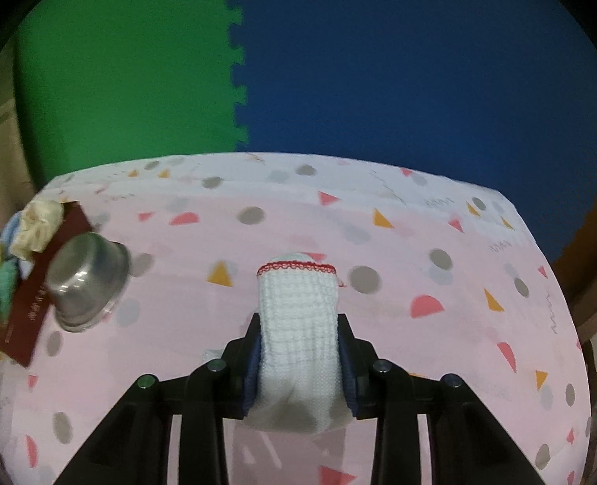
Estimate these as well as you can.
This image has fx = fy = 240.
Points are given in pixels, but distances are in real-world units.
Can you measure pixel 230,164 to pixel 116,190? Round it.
approximately 21 cm
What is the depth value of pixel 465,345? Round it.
approximately 16 cm
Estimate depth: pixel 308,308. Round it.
approximately 10 cm
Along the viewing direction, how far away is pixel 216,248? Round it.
approximately 24 cm
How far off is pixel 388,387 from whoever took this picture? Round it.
approximately 6 cm
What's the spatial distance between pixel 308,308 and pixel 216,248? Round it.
approximately 16 cm
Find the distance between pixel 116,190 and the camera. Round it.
approximately 33 cm
